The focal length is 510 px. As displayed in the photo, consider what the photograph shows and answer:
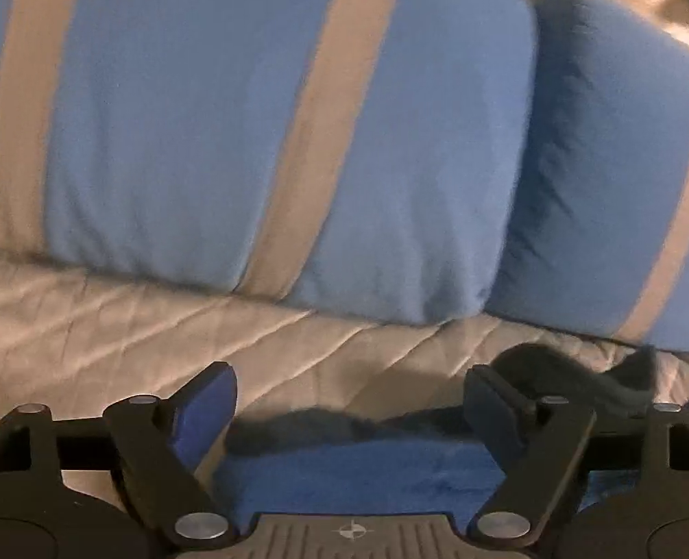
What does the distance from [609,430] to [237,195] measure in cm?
29.0

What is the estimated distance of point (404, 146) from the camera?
34.6cm

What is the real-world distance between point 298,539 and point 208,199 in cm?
29.4

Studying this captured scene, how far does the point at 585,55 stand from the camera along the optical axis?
36.2 cm

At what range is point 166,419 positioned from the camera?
0.093 metres

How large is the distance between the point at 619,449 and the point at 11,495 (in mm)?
102

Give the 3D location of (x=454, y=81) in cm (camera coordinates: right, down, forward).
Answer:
(8.0, -14.4, 34.3)

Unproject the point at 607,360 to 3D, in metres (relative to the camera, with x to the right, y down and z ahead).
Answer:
(0.262, 0.083, 0.453)

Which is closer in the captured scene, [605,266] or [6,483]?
[6,483]

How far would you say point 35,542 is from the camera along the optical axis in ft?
0.174

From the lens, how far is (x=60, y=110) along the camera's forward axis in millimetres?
269

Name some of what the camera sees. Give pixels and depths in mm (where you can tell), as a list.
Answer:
- quilted grey bedspread (148,322): 353 mm
- dark garment (580,377)
- bright blue garment (354,476)

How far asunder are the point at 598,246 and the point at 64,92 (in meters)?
0.436

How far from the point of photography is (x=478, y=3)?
1.112 feet

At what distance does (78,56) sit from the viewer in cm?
25.9

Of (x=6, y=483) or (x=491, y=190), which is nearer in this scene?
(x=6, y=483)

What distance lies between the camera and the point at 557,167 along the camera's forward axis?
0.392 metres

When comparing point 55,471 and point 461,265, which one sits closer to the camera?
point 55,471
